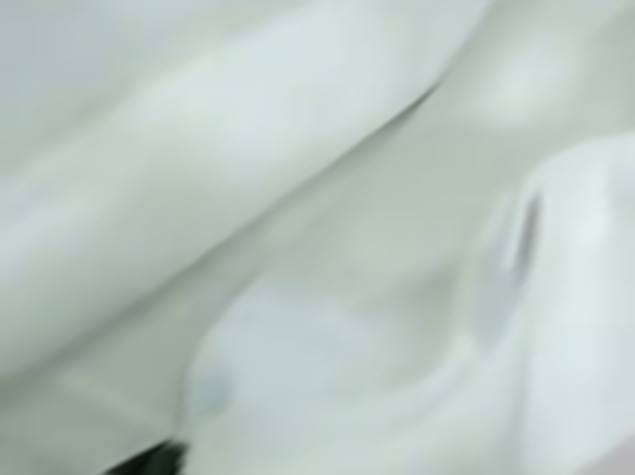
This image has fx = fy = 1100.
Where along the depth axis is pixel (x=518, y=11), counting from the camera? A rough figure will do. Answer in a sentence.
The depth is 0.17m.
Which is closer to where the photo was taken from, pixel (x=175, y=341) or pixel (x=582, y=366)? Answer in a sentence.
Pixel (x=582, y=366) is closer.
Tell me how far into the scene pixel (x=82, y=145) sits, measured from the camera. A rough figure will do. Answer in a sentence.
I'd say 0.18m.
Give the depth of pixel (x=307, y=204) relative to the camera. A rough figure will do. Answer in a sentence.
The depth is 0.18m.
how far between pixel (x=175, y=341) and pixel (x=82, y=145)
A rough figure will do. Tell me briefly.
Approximately 0.04m.
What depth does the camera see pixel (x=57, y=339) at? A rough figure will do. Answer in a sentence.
Its depth is about 0.19m.
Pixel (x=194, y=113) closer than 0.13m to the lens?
no
